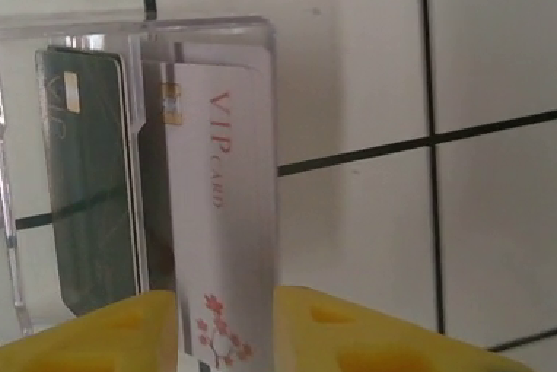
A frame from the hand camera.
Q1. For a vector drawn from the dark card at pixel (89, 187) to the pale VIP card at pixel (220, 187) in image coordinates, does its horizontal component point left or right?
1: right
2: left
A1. 1

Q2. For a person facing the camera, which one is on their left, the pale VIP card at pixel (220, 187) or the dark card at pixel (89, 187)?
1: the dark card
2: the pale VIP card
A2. 2

